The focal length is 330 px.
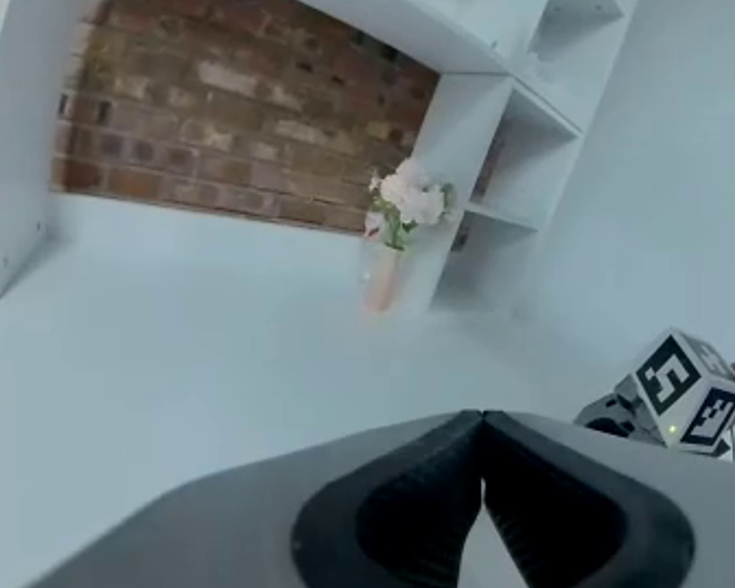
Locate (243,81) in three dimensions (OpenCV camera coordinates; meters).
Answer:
(-0.265, -0.399, 0.590)

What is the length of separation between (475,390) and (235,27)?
2.590 feet

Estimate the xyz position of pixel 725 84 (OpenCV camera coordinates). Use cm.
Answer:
(94.8, -58.1, 44.4)

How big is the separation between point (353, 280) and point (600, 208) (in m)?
0.791

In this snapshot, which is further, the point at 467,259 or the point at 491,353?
the point at 467,259

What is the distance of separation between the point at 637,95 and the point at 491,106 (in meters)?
0.706

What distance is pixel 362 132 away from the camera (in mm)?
728

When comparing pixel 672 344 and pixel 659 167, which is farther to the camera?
pixel 659 167

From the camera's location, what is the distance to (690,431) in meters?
0.167

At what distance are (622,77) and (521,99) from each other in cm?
66.2

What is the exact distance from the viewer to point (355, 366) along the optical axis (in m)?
0.510

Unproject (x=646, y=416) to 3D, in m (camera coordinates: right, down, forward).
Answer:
(0.232, 0.119, 0.216)

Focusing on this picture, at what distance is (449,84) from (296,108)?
0.327 meters

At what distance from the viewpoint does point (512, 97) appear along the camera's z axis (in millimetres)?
531

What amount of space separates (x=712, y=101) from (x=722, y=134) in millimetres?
113

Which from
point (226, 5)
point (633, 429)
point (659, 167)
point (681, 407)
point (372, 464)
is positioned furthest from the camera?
point (659, 167)

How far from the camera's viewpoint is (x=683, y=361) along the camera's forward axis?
6.97 inches

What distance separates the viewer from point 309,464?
7.8 cm

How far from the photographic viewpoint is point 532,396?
53.1 cm

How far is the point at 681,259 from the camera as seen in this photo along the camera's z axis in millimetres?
625

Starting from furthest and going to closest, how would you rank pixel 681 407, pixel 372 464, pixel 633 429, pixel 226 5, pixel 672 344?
pixel 226 5, pixel 633 429, pixel 672 344, pixel 681 407, pixel 372 464

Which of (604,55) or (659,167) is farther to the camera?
(659,167)

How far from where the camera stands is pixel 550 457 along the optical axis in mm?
66
